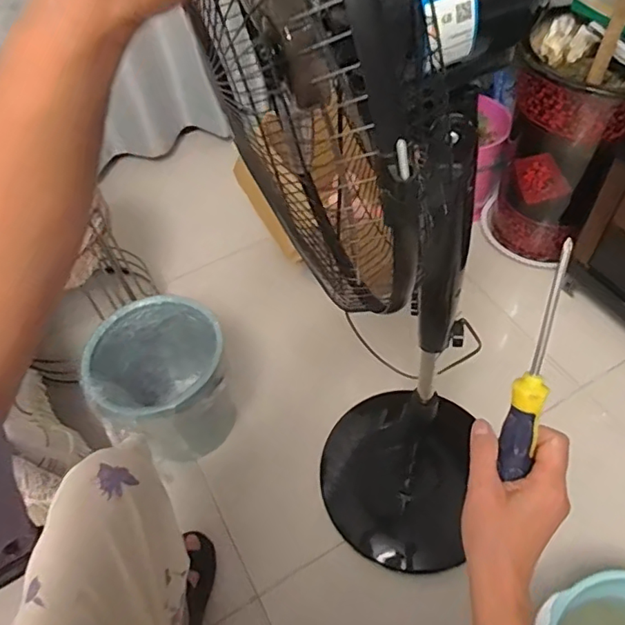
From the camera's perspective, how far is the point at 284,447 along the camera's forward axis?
106.6 centimetres

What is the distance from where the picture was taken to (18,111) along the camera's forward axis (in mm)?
248

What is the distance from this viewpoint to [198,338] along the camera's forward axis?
112.6 cm

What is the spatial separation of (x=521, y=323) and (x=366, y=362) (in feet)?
1.883

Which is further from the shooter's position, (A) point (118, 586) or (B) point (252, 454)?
(B) point (252, 454)

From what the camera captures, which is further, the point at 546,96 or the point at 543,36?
the point at 543,36

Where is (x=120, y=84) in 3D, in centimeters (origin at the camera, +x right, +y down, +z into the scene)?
(-48.3, -57.4, 135.4)

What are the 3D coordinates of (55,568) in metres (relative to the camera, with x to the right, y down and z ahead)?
(-0.242, 0.241, 0.516)

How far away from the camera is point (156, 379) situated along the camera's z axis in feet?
3.627

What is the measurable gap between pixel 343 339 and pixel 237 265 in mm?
328

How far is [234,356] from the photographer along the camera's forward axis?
47.32 inches

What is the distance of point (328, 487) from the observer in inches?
43.84

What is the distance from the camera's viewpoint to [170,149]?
1.565 meters

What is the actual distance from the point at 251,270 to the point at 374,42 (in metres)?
0.958

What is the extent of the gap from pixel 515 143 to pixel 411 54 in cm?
90.4

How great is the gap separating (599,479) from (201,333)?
3.297ft

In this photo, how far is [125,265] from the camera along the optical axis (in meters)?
1.219

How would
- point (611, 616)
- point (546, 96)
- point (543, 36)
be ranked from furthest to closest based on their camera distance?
point (543, 36)
point (546, 96)
point (611, 616)

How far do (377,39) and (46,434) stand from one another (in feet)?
2.379

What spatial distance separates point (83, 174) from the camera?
279mm

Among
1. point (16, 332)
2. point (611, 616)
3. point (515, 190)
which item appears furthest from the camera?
point (515, 190)

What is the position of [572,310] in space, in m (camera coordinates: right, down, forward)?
(0.600, -0.005, 1.221)

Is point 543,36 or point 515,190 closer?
point 543,36
